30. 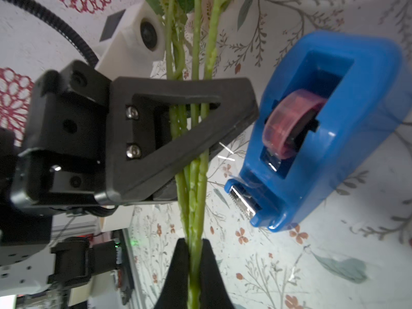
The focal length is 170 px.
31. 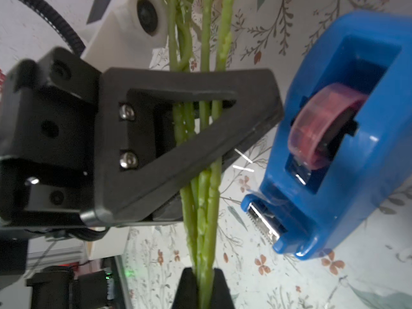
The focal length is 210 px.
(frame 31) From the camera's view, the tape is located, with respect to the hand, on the right.
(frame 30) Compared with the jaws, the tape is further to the right in the image.
